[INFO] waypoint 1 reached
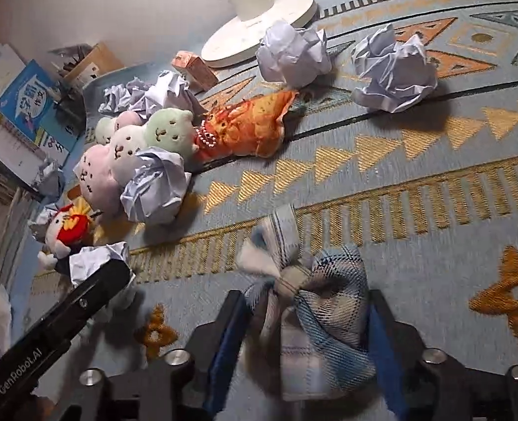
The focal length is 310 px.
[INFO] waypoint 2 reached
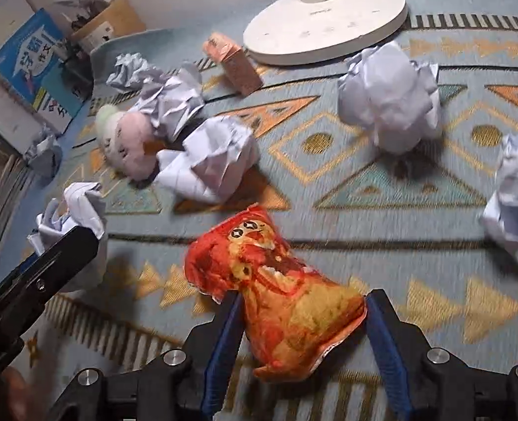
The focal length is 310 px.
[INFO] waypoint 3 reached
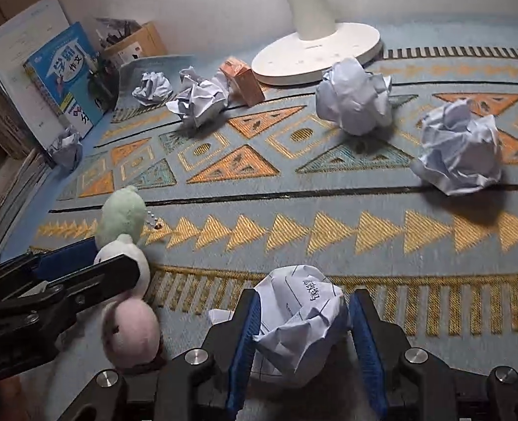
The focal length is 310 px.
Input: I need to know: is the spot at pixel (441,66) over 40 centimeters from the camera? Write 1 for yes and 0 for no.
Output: 0
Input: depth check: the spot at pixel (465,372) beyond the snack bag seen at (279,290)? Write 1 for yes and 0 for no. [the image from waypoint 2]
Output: 0
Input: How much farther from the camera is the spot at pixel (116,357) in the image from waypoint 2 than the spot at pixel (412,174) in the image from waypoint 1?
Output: 2.6 centimeters
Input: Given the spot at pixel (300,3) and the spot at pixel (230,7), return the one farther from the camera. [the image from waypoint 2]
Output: The spot at pixel (230,7)
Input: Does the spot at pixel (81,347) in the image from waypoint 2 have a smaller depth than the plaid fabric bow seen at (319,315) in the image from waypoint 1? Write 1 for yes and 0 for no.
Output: 0
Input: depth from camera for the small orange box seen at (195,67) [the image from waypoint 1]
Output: 28.7 centimeters
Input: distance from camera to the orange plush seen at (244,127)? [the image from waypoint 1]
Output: 19.5 centimeters
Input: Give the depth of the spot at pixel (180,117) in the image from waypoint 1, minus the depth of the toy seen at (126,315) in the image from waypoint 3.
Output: 7.4 centimeters
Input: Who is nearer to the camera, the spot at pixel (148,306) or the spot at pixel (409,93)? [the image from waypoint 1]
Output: The spot at pixel (409,93)
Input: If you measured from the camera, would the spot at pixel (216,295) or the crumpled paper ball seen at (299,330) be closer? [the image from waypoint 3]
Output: The crumpled paper ball seen at (299,330)
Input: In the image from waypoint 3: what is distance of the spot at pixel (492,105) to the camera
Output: 17.4 centimeters
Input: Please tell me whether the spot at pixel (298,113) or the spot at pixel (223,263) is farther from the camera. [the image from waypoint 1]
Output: The spot at pixel (298,113)
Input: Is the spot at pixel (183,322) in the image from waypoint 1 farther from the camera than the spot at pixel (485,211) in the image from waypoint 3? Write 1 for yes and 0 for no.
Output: 1
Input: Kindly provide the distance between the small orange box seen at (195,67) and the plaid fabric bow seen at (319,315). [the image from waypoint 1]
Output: 27.6 centimeters
